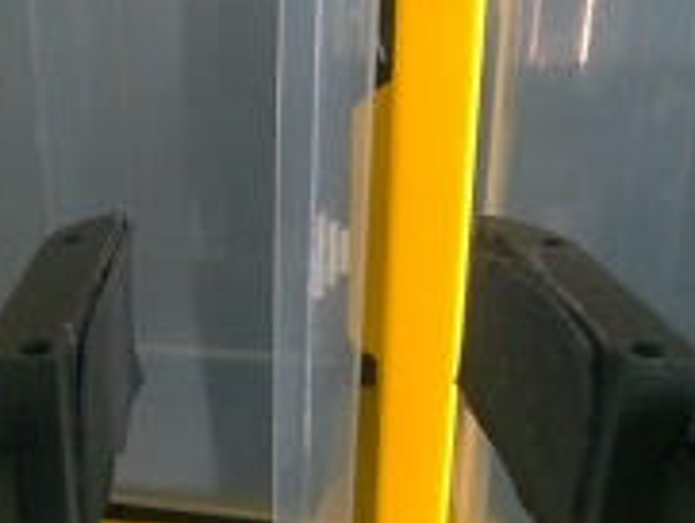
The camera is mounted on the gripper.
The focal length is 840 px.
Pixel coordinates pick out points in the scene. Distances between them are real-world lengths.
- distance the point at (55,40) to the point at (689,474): 0.100 m
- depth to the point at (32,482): 0.074 m
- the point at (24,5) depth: 0.119 m
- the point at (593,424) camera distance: 0.082 m
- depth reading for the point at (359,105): 0.117 m
